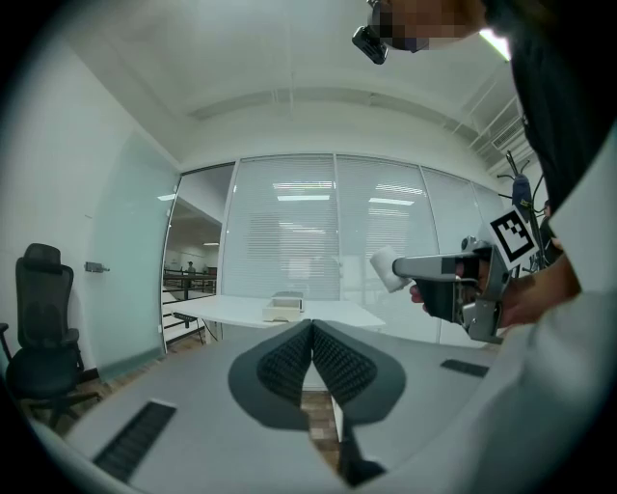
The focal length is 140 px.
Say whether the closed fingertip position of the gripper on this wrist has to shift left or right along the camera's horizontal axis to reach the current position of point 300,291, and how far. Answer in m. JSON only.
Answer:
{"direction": "left", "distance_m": 0.081}

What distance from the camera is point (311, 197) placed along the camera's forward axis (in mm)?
1316

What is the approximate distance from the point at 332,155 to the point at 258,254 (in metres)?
1.252

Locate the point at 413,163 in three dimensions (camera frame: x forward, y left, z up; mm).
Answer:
(1341, -1203, 965)

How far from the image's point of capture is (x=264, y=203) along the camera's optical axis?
1325 mm

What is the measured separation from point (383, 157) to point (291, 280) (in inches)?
62.41

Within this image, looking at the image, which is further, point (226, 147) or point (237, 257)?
point (226, 147)

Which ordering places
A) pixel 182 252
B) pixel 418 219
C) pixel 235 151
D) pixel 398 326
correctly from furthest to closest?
pixel 182 252 > pixel 235 151 > pixel 418 219 > pixel 398 326

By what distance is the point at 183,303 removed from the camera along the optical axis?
701mm

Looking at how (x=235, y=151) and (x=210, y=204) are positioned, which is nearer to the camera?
(x=235, y=151)

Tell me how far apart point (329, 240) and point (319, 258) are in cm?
17.1

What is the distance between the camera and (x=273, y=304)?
0.817m

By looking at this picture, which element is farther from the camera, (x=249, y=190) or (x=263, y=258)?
(x=249, y=190)

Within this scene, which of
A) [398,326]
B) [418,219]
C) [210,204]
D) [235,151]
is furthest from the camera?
[210,204]

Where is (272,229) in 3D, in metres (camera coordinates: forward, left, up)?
(1.276, 0.330, 0.158)

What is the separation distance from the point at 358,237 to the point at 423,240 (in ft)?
2.239

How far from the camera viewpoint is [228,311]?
0.698 meters

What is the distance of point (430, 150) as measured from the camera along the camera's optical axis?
4.557 ft

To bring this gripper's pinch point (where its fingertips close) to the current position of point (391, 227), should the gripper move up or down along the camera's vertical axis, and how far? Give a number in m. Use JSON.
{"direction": "up", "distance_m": 0.234}

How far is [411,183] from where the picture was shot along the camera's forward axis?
131.5cm

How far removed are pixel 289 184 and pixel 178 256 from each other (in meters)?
2.415

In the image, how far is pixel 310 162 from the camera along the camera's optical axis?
54.82 inches

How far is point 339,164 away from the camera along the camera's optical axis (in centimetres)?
137.7

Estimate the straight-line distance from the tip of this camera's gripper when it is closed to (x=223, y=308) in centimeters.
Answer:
87.6

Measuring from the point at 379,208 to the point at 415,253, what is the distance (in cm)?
54.3

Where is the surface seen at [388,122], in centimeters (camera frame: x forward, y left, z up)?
(147.8, -109.0, 170.6)

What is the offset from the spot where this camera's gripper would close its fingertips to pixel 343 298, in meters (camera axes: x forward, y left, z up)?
(1.026, -0.274, -0.372)
